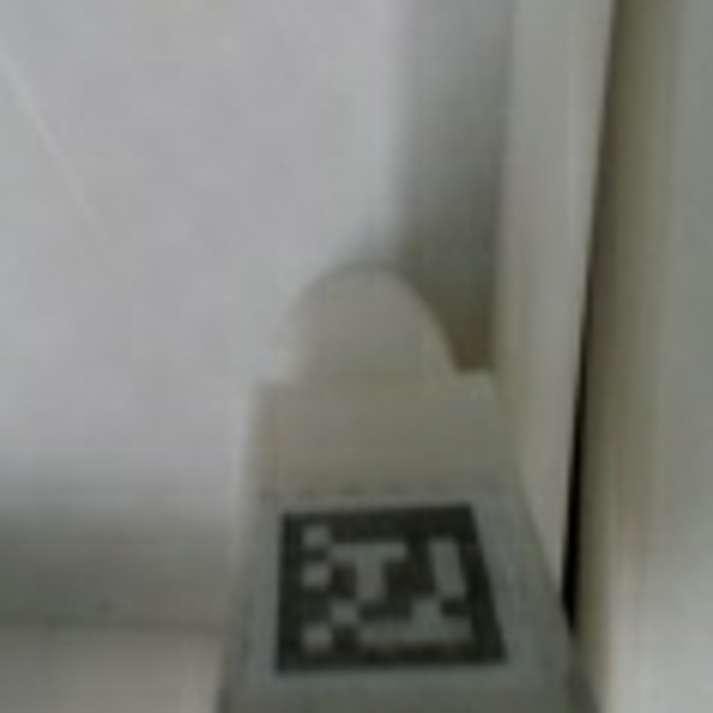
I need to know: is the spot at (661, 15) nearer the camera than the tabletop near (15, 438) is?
Yes.
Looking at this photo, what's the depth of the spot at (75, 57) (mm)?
136
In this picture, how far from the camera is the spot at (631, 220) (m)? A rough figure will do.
0.12
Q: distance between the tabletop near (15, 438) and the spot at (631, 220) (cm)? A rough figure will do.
9
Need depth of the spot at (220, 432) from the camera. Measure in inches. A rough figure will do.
6
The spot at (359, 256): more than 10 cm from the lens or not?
Yes.
